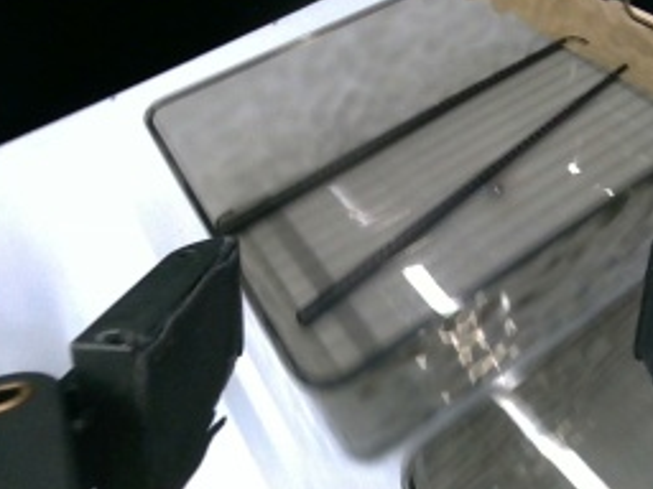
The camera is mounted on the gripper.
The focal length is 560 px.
| further back: the surface at [478, 136] or the surface at [575, 413] | The surface at [478, 136]. |
| measured distance the surface at [605, 72] to the surface at [424, 143] | 12.0 cm. |
| dist the surface at [575, 413] to the surface at [457, 182] | 12.7 cm. |
| sensor-to-surface at [605, 72] distance | 30.8 cm. |
| distance from camera to the surface at [253, 171] | 28.8 cm. |
| estimated 3D distance, the surface at [44, 317] to the surface at [253, 171] | 12.1 cm. |
| depth of the surface at [44, 317] | 28.2 cm. |
